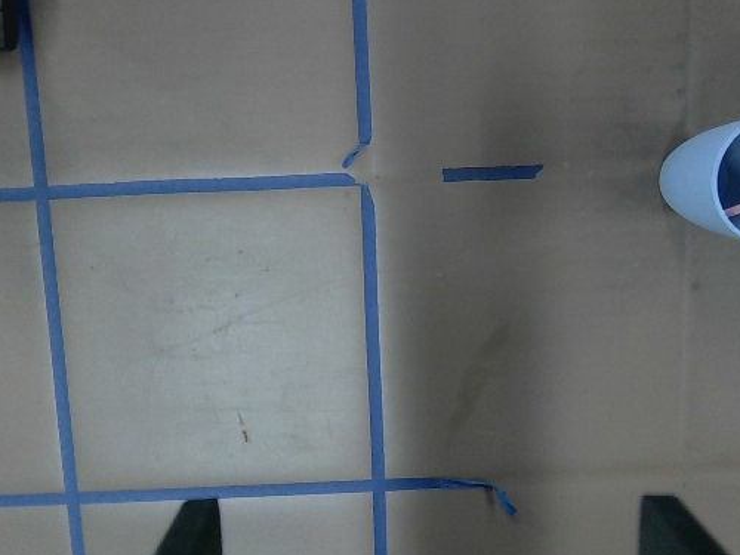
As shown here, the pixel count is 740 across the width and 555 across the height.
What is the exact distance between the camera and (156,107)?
1.631 feet

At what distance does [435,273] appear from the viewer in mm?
515

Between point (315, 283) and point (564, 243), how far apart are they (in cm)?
18.9

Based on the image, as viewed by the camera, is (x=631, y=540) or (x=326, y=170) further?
(x=631, y=540)

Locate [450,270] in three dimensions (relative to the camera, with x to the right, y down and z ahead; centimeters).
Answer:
(6.1, -0.6, 51.5)

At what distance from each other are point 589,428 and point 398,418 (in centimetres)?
14.9

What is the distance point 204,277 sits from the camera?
0.518m

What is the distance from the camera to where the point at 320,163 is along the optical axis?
50.3 cm

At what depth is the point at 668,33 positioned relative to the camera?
0.483m

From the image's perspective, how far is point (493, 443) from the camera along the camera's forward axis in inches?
21.17

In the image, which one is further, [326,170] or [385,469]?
[385,469]

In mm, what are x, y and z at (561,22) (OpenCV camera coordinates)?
(138, -183, 483)

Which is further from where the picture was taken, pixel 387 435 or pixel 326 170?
pixel 387 435

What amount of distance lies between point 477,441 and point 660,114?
0.927 ft

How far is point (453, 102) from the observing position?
19.44 inches

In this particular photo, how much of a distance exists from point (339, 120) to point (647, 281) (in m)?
0.261

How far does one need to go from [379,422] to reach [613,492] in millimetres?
193

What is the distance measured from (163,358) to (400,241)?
7.96 inches

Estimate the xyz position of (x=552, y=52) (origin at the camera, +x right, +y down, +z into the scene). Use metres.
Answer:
(0.132, -0.163, 0.486)

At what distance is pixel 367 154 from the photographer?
501 mm

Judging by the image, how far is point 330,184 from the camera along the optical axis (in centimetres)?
50.5
